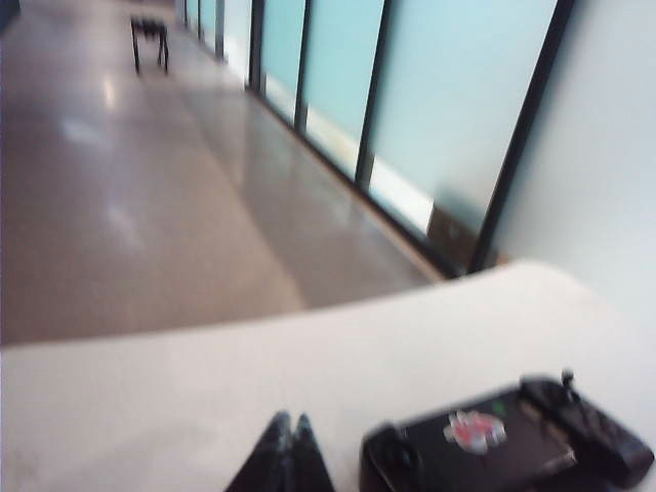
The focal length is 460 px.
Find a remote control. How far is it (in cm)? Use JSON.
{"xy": [502, 447], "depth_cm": 35.4}
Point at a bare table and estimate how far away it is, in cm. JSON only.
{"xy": [205, 391], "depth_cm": 40.2}
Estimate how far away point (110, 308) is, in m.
1.530
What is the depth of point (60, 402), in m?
0.369
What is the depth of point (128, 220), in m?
2.020
